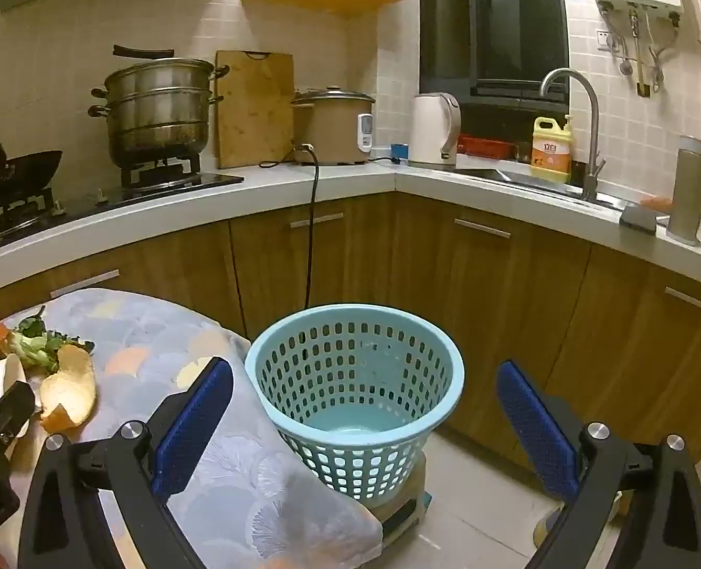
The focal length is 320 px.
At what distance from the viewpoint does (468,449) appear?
951 millimetres

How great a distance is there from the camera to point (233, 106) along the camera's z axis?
959mm

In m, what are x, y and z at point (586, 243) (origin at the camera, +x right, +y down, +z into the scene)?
(0.450, -0.077, 0.493)

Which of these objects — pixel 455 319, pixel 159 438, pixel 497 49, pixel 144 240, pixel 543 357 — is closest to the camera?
pixel 159 438

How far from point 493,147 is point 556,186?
33.7 cm

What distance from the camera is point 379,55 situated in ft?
3.551

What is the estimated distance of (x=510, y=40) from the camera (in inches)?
36.55

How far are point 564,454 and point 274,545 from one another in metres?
0.188

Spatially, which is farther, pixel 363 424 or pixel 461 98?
pixel 461 98

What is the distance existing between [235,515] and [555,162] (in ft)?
3.876

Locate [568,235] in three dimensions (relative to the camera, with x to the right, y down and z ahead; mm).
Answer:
(423, -93, 521)

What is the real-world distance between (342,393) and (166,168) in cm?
68.4

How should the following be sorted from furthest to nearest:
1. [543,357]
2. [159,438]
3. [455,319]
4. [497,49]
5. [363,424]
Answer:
[497,49] > [455,319] > [543,357] > [363,424] > [159,438]

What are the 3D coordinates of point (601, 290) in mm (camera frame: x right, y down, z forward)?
(489, 15, 493)

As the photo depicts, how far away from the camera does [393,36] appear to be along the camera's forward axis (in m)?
1.081

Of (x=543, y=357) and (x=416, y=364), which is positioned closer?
(x=416, y=364)

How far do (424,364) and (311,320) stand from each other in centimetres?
18.4

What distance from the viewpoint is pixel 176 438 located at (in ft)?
0.226

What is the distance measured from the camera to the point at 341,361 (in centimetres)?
53.8

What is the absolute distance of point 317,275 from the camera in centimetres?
77.7

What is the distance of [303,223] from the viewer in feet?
2.248

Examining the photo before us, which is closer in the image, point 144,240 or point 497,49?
point 144,240

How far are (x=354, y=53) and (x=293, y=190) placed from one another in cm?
97.9
